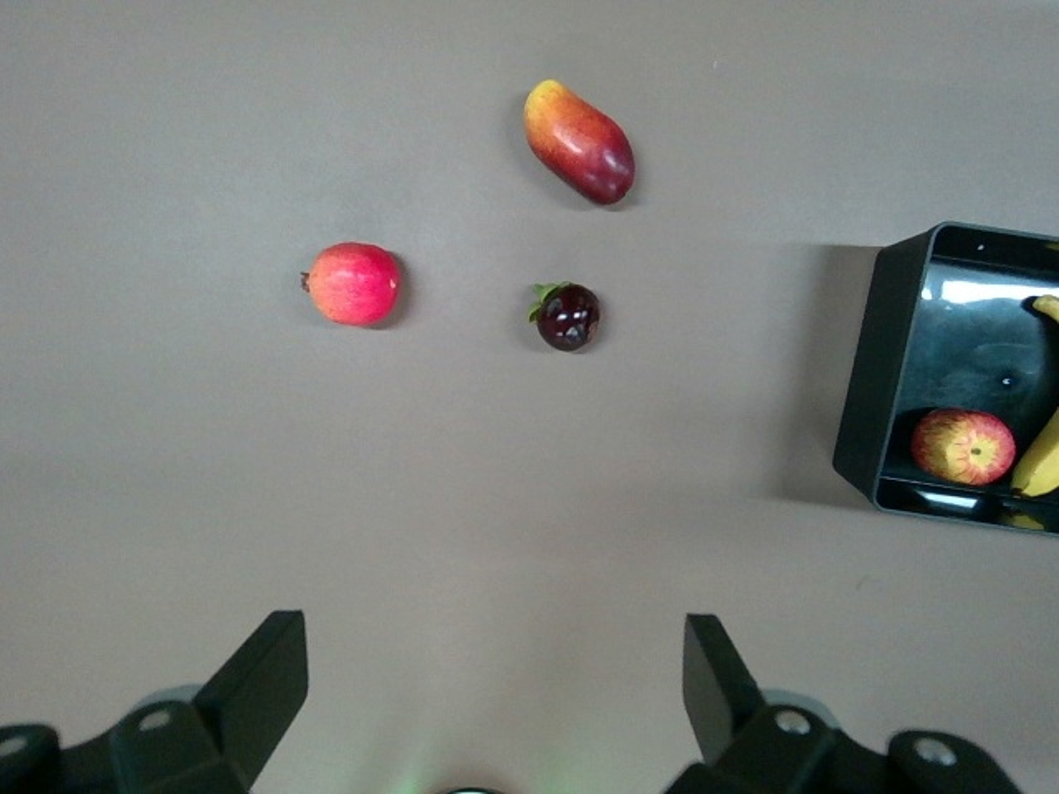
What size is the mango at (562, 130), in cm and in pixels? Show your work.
Physical span ≈ 11.7 cm
Opposite edges: (524, 102), (632, 183)
Span in pixels = √((632 - 524)² + (183 - 102)²) = 135 px
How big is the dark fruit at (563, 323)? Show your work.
Physical span ≈ 6.0 cm
Opposite edges: (559, 348), (571, 283)
Span in pixels = √((571 - 559)² + (348 - 283)²) = 66 px
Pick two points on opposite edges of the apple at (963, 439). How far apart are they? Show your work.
Physical span ≈ 6.7 cm
Opposite edges: (963, 409), (963, 483)
Span in pixels = 483 - 409 = 74 px
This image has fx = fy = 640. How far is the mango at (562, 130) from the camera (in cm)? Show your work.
Depth = focal length · physical span / span in pixels = 640 · 11.7 / 135 = 55.5 cm
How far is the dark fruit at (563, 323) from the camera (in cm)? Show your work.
Depth = focal length · physical span / span in pixels = 640 · 6.0 / 66 = 58.2 cm
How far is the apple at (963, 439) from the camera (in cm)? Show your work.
Depth = focal length · physical span / span in pixels = 640 · 6.7 / 74 = 57.9 cm
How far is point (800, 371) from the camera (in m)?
0.62
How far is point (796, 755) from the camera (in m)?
0.10
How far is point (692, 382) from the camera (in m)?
0.63
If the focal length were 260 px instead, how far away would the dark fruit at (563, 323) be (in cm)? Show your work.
Depth = focal length · physical span / span in pixels = 260 · 6.0 / 66 = 23.6 cm
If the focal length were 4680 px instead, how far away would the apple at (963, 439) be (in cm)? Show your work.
Depth = focal length · physical span / span in pixels = 4680 · 6.7 / 74 = 423.7 cm
